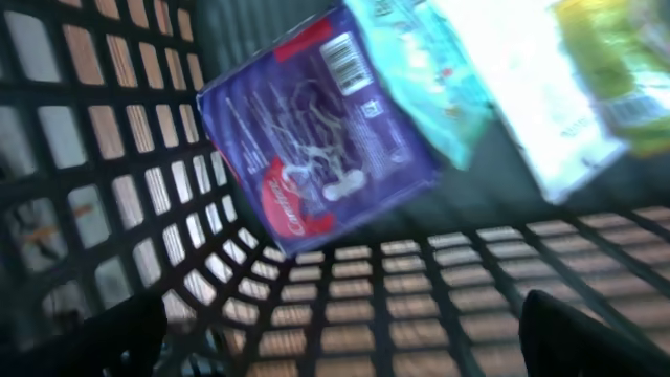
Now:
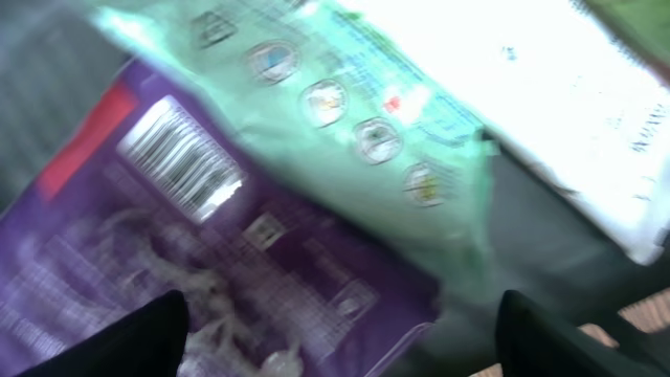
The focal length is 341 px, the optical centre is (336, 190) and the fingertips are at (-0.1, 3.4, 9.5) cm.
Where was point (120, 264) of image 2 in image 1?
[298, 105]
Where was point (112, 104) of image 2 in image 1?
[321, 26]
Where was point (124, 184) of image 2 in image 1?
[316, 66]
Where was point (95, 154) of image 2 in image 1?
[308, 48]
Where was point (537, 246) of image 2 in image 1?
[494, 176]
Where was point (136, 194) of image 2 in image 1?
[320, 73]
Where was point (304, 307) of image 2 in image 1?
[376, 152]
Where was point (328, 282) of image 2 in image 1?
[392, 143]
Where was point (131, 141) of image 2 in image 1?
[326, 47]
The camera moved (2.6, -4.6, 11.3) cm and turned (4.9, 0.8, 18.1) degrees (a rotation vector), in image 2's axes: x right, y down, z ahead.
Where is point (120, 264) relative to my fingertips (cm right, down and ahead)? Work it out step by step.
Match in image 1: (298, 105)
Lens distortion: small
With the camera's turn undone = (298, 105) rotated by (-4.9, -0.8, -18.1) degrees = (274, 151)
Disparity in x = 274 - 120 = 154 px
Pixels from centre = 274 - 336 = -62 px
Depth = (focal length * move right - pixels from centre * move ahead) / disparity = (341 * 2.6 - (-62) * 11.3) / 154 = (886.6 - (-700.6)) / 154 = 1587.2 / 154 = 10.3 cm
Right of the camera = (x - centre x) * depth / focal length = (120 - 336) * 10.3 / 341 = -6.5 cm
Down from the camera = (y - centre y) * depth / focal length = (264 - 190) * 10.3 / 341 = 2.2 cm
Offset = (right, down, depth) - fingertips = (-6.5, 2.2, 10.3) - (-0.1, 3.4, 9.5) = (-6.4, -1.2, 0.8) cm
Would the fingertips close on that exact spot? no
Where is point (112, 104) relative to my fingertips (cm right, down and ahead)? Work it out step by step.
Match in image 1: (321, 26)
Lens distortion: small
With the camera's turn undone = (321, 26) rotated by (-4.9, -0.8, -18.1) degrees = (273, 73)
Disparity in x = 273 - 112 = 161 px
Pixels from centre = 273 - 336 = -63 px
Depth = (focal length * move right - pixels from centre * move ahead) / disparity = (341 * 2.6 - (-63) * 11.3) / 161 = (886.6 - (-711.9)) / 161 = 1598.5 / 161 = 9.9 cm
Right of the camera = (x - centre x) * depth / focal length = (112 - 336) * 9.9 / 341 = -6.5 cm
Down from the camera = (y - centre y) * depth / focal length = (104 - 190) * 9.9 / 341 = -2.5 cm
Offset = (right, down, depth) - fingertips = (-6.5, -2.5, 9.9) - (-0.1, 3.4, 9.5) = (-6.4, -5.9, 0.4) cm
Would the fingertips close on that exact spot? no
